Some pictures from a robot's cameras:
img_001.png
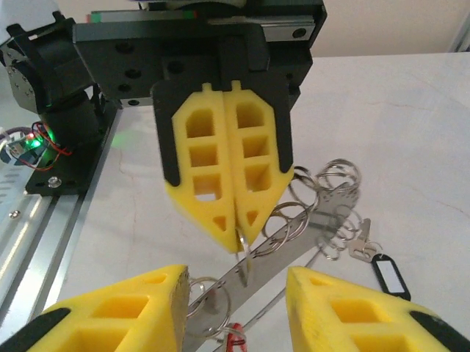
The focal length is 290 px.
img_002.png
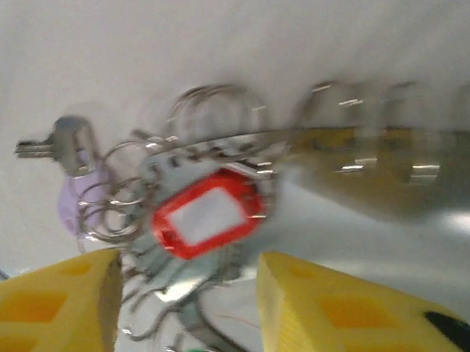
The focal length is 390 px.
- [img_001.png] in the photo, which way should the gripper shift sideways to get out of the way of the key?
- Left.
